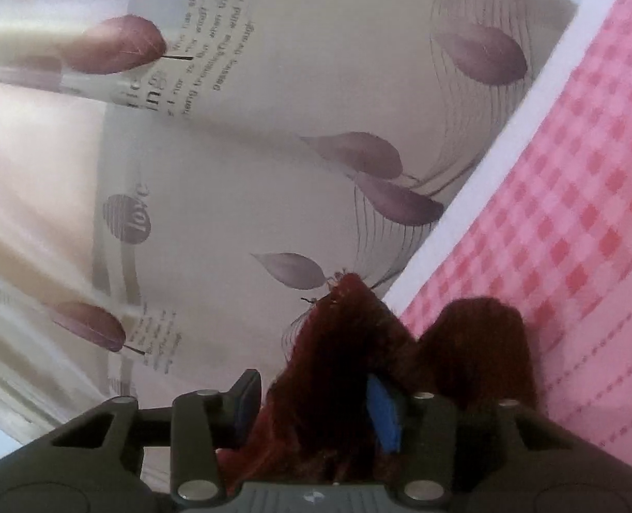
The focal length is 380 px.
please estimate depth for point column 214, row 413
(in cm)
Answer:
About 9 cm.
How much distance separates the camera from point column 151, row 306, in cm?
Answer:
About 55 cm.
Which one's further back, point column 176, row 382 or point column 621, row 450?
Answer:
Point column 176, row 382.
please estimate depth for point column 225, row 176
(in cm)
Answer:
About 41 cm.
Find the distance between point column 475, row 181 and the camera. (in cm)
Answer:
About 32 cm.
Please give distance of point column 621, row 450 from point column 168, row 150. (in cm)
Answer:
About 45 cm.
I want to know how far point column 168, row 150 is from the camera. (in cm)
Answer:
About 40 cm.
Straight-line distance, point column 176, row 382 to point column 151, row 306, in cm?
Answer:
About 20 cm.
